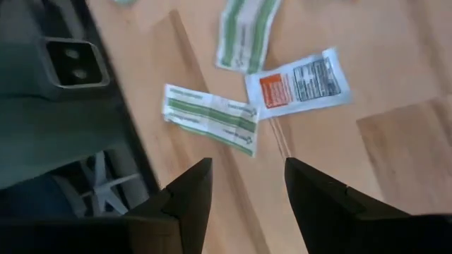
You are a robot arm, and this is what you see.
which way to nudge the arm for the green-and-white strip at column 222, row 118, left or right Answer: Left, no doubt.
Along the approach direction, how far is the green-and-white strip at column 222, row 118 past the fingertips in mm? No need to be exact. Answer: 67 mm in the pointing direction.
